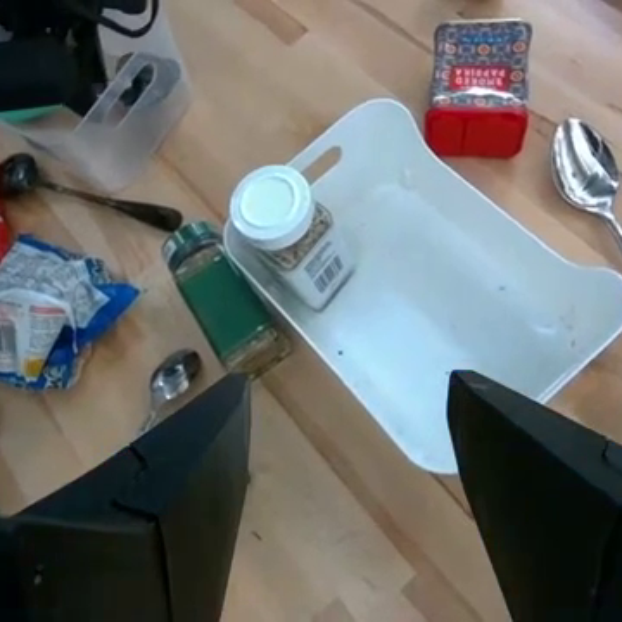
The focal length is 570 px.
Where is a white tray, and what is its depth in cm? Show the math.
Position in the image: (484, 311)
Endpoints: (313, 143), (544, 400)
Span in pixels = √((544 − 313)² + (400 − 143)²) = 346 px
Actual span ≈ 20.9 cm
Distance from the camera = focal length × actual span ÷ span in pixels = 570 × 20.9 ÷ 346 = 34.4 cm
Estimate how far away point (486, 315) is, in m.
0.360
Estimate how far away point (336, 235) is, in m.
0.331
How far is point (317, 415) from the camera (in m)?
0.365
